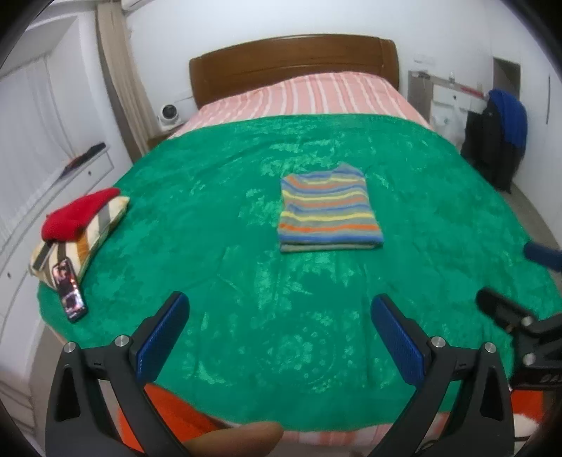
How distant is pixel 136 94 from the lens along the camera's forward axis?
153.6 centimetres

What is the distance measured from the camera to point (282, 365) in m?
0.229

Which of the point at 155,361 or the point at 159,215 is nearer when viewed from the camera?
the point at 155,361

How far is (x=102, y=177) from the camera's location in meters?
1.539

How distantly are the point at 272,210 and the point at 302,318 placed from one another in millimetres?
242

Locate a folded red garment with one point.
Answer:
(79, 214)

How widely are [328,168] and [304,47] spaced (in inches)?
58.56

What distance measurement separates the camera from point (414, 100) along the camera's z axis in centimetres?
134.7

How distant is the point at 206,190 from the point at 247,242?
0.249 meters

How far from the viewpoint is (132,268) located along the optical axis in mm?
375

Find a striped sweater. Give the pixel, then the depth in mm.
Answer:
(328, 210), 418 mm

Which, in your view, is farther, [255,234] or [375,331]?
[255,234]

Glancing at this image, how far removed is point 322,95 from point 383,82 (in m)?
0.529

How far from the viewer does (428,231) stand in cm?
34.7

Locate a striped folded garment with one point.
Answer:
(84,239)

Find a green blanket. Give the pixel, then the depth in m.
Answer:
(210,218), 0.459 m

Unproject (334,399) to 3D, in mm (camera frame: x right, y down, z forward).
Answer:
(64, 193, 188)

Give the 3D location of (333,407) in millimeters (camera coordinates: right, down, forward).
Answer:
(62, 199, 181)

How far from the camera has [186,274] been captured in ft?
1.154

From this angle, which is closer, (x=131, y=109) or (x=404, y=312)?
(x=404, y=312)

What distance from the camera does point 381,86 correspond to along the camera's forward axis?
46.11 inches

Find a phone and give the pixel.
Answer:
(69, 288)
